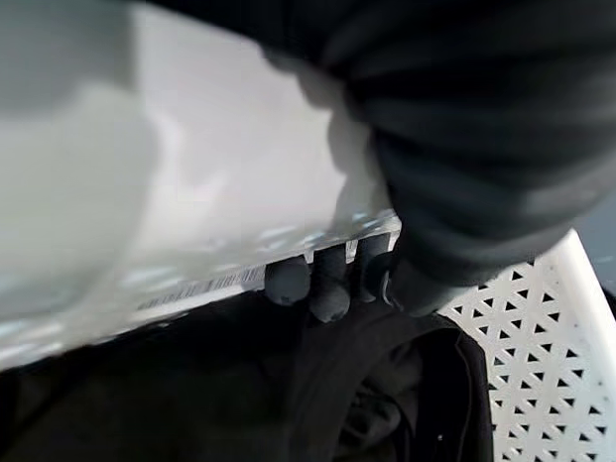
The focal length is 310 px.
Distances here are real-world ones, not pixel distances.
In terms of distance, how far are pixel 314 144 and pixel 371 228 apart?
0.042 meters

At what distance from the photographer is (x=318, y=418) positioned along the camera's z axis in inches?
5.17

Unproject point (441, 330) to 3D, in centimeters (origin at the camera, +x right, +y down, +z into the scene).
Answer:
(8.1, 6.0, 18.4)

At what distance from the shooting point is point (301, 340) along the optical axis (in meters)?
0.151

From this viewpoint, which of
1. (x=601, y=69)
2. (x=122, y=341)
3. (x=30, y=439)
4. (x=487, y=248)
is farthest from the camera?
(x=122, y=341)

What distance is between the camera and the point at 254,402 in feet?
0.431

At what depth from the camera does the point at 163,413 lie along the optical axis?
123mm

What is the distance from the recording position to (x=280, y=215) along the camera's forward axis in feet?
0.209

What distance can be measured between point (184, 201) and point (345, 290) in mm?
87

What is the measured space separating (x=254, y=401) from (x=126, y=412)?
0.164 feet

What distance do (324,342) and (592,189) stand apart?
0.125 metres

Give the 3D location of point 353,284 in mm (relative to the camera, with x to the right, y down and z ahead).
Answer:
(21, 25, 144)

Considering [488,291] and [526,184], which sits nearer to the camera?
[526,184]

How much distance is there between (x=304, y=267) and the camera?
0.372 ft

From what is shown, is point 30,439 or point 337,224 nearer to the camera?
point 337,224

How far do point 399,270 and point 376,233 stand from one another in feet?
0.086

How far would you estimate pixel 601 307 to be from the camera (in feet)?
0.516

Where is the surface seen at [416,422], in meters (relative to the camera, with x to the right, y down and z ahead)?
(0.068, 0.122, 0.189)

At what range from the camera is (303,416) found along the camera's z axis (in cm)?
13.0

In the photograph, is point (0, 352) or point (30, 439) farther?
point (30, 439)

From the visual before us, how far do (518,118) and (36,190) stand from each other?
0.223 feet

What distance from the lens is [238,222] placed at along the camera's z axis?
0.059 meters

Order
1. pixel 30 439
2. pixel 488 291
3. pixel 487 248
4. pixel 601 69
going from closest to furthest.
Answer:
pixel 601 69 < pixel 487 248 < pixel 30 439 < pixel 488 291
